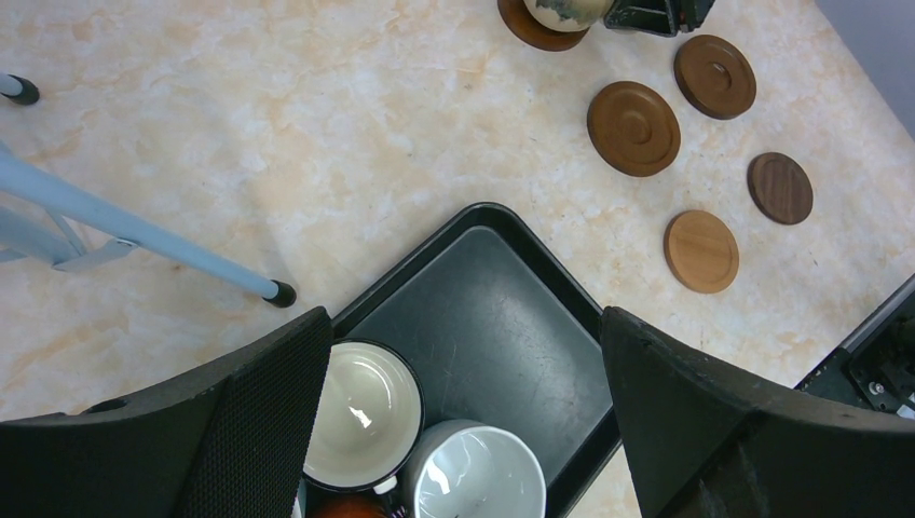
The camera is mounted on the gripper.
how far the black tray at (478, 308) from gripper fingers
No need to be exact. 27 cm
